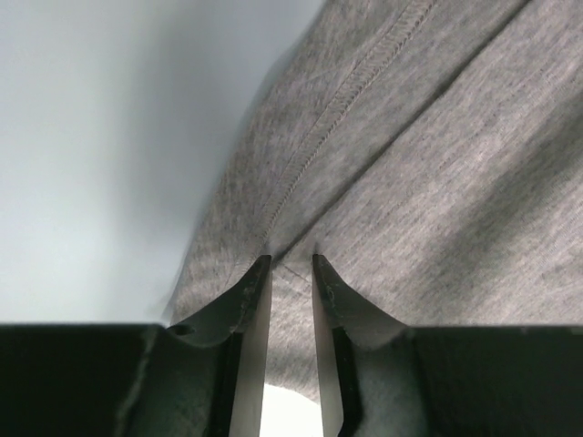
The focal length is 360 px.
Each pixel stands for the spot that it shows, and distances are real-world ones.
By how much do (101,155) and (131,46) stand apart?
4.4 centimetres

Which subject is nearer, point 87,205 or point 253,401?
point 253,401

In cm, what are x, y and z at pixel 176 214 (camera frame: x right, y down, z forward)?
(-5.1, -0.2, 14.8)

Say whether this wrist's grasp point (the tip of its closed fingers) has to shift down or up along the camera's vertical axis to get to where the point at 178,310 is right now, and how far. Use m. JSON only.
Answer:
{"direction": "down", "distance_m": 0.029}

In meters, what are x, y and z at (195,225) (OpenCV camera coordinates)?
(-0.044, 0.002, 0.151)

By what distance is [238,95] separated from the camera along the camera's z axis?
0.12 meters

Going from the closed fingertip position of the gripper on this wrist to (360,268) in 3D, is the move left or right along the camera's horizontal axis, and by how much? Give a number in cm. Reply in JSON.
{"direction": "right", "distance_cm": 3.1}

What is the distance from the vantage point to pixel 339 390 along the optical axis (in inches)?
2.26

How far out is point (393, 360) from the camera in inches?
1.51

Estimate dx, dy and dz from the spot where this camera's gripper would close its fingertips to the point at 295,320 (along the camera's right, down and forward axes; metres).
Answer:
(0.002, 0.033, 0.026)

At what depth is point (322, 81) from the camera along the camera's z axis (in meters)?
0.12

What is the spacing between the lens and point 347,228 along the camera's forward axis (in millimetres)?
147

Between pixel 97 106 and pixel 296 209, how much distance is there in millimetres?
83

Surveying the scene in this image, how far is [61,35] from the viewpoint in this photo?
11.2 cm

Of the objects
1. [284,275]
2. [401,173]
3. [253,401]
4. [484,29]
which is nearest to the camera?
[253,401]

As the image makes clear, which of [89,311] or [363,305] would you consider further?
[89,311]

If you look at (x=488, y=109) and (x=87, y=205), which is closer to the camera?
(x=488, y=109)

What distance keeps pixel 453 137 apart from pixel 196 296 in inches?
5.30

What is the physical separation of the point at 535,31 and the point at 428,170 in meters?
0.05

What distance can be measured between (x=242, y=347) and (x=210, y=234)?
0.10 metres

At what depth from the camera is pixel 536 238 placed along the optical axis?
0.14 meters

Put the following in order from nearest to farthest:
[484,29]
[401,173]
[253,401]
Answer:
[253,401] → [484,29] → [401,173]

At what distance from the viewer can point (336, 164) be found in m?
0.13

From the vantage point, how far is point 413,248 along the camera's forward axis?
154mm

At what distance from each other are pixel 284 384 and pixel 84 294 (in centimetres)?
11.9

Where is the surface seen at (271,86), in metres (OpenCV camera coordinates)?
(-0.008, -0.046, 0.120)

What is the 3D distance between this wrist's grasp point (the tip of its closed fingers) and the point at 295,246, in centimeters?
0.7
